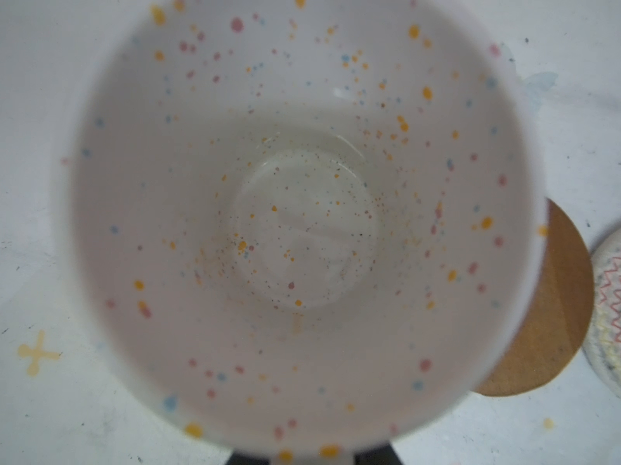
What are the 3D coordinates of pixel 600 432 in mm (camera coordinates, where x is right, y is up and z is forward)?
(166, -107, 152)

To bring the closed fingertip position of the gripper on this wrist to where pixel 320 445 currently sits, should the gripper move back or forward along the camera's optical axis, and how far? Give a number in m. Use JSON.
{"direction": "back", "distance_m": 0.046}

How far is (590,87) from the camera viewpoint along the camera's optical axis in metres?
0.16

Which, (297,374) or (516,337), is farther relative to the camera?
(516,337)

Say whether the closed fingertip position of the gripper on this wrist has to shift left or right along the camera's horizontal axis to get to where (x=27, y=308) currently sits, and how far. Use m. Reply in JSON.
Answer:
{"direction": "left", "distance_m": 0.165}

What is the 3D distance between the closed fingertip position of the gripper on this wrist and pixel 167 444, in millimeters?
119

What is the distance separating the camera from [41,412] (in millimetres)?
154

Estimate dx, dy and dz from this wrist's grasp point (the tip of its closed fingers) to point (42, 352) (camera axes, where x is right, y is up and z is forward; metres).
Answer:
(-0.155, -0.017, 0.059)

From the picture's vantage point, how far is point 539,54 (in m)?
0.16

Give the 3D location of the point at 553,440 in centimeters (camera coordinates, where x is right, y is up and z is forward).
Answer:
(13.9, -11.2, 15.2)

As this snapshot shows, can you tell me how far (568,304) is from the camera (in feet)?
0.47

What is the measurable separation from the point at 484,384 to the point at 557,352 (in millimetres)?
44

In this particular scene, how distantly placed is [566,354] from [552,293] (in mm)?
32

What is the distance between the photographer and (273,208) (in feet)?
0.45

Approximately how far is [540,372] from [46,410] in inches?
10.87

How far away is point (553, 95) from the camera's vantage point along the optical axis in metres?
0.16

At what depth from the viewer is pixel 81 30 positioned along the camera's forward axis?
0.16 m

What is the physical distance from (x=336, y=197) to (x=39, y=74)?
0.19m

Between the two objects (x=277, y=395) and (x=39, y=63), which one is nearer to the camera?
(x=277, y=395)

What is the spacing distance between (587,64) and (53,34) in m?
0.33

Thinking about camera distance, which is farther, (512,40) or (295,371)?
(512,40)

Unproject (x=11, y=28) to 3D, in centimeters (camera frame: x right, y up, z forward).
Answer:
(-18.3, 11.7, 15.8)

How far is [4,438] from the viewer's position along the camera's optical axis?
15.4 cm

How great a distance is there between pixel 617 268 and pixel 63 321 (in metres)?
0.32

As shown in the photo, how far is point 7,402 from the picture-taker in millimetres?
154
